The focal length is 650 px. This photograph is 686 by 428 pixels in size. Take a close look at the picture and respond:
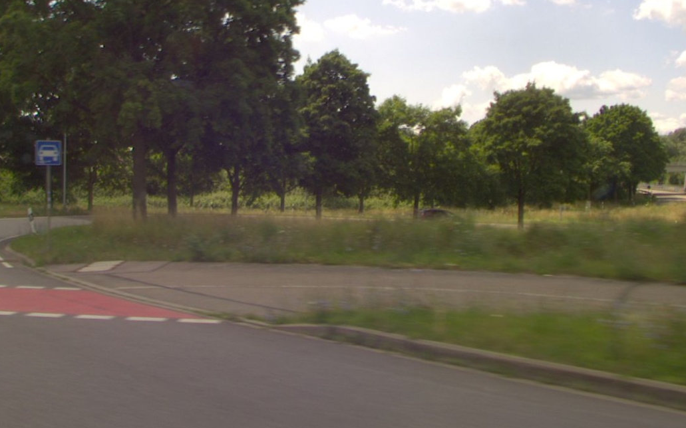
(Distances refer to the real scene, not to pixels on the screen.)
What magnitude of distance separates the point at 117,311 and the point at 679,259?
327 inches

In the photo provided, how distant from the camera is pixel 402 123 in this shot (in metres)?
56.6

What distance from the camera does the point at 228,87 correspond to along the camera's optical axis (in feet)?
79.4

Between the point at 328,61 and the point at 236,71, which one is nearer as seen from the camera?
the point at 236,71

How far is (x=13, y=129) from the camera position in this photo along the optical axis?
44648 mm

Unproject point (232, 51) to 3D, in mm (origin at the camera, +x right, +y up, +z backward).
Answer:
(-4130, 5840, -23918)

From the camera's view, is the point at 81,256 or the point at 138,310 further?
the point at 81,256

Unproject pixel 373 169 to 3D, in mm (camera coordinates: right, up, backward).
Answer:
(2303, 3367, -52409)

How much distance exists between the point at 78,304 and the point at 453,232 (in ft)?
26.1

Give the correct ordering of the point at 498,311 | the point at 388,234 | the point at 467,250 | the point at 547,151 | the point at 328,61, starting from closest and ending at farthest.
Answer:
the point at 498,311, the point at 467,250, the point at 388,234, the point at 328,61, the point at 547,151

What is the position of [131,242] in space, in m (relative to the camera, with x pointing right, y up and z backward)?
(-5.97, -0.81, -17.86)

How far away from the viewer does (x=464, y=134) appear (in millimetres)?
57578

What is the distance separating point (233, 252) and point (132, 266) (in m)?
2.32

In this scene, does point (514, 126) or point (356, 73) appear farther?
point (514, 126)

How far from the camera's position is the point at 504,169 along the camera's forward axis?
66.9 m

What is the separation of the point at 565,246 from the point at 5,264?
12253mm

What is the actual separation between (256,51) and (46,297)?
15457 mm

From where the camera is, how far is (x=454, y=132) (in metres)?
57.6

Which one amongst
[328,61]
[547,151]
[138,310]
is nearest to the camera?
[138,310]

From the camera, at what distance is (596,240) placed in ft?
41.4

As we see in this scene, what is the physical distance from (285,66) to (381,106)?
33.1 meters

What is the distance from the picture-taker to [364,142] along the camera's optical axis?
52.0 m

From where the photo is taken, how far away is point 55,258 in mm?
15120
